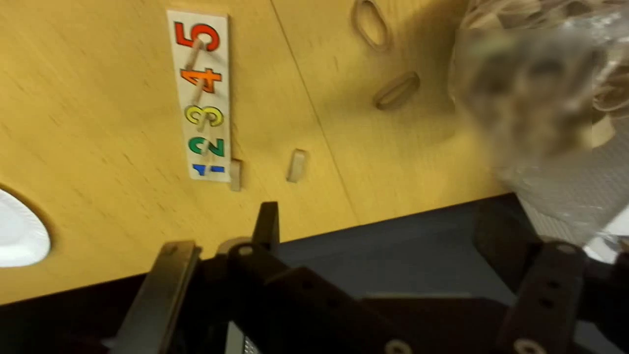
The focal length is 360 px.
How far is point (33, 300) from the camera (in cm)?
71.3
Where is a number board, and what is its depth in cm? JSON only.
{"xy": [211, 99], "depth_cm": 38.6}
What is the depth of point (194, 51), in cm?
34.6
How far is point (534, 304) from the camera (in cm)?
8.2
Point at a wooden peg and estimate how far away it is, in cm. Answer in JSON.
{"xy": [194, 55], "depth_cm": 34.9}
